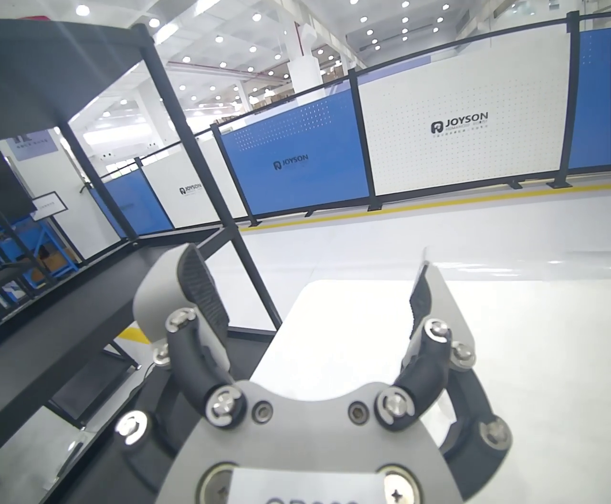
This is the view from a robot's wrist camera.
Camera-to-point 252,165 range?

238 cm

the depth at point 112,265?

52 cm

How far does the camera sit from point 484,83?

149 cm

